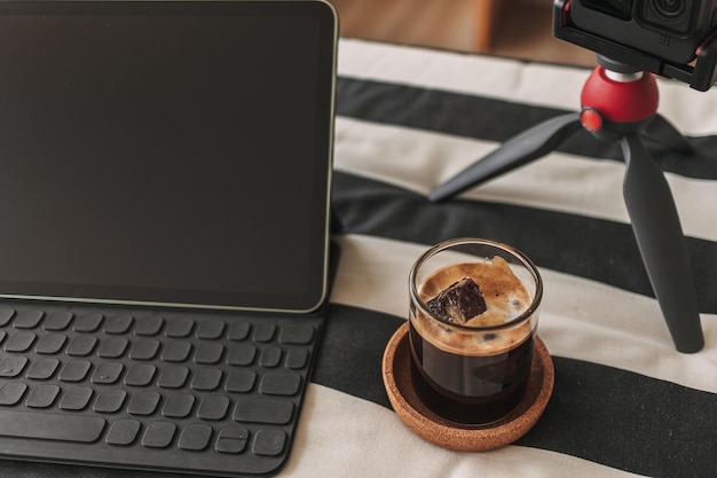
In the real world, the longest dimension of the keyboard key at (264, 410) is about 3.0 centimetres.
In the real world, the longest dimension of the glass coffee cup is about 9.2 centimetres.
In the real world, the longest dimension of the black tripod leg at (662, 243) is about 12.3 centimetres.
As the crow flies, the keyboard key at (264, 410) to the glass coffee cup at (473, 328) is 12.5 centimetres.
